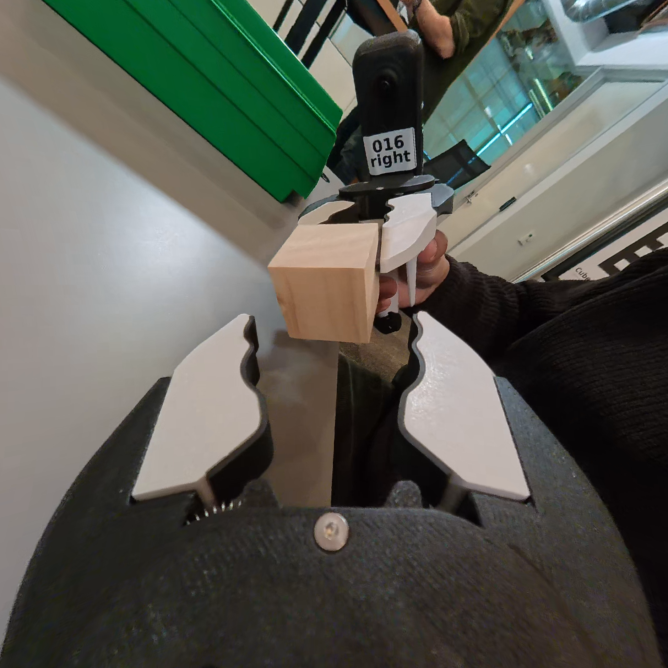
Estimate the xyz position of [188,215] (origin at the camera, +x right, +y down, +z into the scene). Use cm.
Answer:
(-11.8, -9.5, 23.3)

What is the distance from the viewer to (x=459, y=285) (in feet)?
1.064

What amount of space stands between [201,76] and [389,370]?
1655mm

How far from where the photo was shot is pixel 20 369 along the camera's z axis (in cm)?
11.6

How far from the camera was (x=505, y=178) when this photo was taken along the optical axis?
125.01 inches

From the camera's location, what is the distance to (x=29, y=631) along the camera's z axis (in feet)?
0.140

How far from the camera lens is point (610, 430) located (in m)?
0.204

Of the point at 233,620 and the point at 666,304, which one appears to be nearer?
the point at 233,620

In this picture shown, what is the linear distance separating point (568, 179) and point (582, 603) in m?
3.342

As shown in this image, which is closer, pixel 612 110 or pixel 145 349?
pixel 145 349

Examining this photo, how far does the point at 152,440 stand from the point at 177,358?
0.102 meters

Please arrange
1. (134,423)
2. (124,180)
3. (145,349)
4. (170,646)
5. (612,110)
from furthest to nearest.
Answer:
(612,110), (124,180), (145,349), (134,423), (170,646)

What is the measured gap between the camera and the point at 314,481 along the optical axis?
17.7cm

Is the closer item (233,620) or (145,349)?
(233,620)

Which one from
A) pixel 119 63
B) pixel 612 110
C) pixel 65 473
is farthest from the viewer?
pixel 612 110

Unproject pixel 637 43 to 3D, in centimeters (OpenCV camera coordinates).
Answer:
(269.2, -256.4, 253.0)

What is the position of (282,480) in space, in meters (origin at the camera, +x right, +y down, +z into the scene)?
(-0.029, 0.085, 0.164)

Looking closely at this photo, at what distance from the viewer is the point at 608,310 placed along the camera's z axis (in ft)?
0.828

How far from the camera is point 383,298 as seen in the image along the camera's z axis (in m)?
0.230

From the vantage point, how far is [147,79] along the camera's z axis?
28.6 cm

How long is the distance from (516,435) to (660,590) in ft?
0.617

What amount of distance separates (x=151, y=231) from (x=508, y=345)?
0.384 meters

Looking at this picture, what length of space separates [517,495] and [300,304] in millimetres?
93
